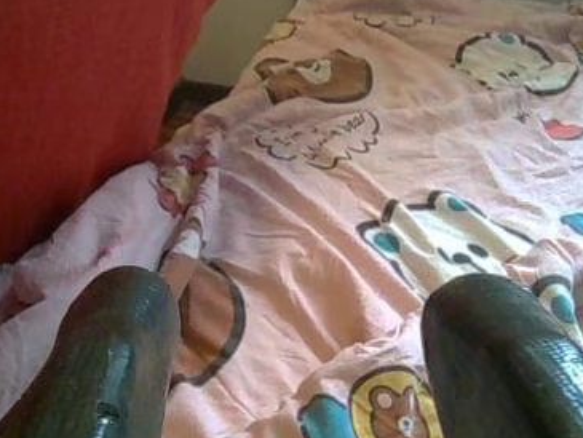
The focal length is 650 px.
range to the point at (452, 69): 40.6 inches
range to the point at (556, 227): 28.4 inches
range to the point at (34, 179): 20.2 inches
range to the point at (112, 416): 2.5 inches
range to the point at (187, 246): 22.5 inches
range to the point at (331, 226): 25.8 inches
